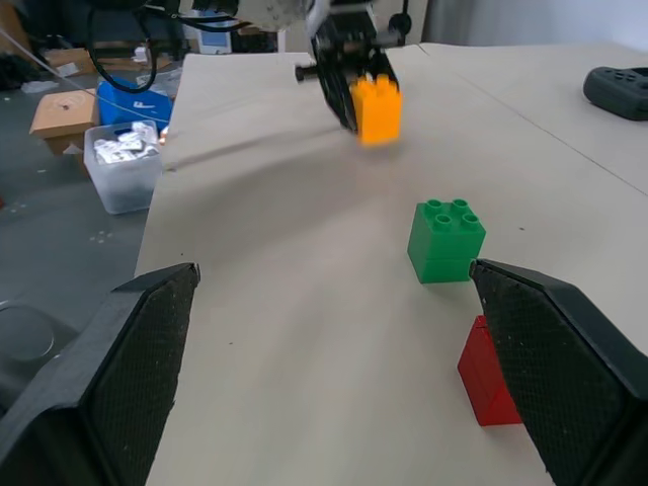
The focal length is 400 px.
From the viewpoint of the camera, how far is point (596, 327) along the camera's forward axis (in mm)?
66

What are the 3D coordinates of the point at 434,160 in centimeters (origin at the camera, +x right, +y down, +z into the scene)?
(10.6, -7.2, 35.7)

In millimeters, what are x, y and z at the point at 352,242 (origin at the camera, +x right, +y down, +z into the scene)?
(24, 1, 267)

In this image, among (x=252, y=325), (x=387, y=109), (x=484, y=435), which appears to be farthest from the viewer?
(x=387, y=109)

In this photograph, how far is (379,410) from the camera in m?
0.175

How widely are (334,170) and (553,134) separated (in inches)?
9.76

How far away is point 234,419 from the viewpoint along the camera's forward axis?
0.563 ft

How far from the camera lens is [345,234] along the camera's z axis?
0.273 m

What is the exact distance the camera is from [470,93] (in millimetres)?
506

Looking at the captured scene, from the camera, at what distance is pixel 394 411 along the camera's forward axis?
17.4 cm

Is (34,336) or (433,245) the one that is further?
(34,336)

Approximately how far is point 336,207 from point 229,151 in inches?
5.23

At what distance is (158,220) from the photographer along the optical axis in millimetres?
287

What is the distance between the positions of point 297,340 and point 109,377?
15.1 cm

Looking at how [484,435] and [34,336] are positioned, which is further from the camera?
[34,336]

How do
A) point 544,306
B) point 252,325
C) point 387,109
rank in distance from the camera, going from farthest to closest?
point 387,109
point 252,325
point 544,306

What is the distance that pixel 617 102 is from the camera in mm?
458

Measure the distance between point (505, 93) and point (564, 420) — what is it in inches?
21.12

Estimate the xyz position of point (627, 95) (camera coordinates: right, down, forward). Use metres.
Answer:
(0.353, -0.165, 0.448)

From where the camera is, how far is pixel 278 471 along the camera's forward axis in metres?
0.155

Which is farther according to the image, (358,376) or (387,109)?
(387,109)

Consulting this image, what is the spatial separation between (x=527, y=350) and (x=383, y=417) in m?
0.110

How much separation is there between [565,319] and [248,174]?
295mm
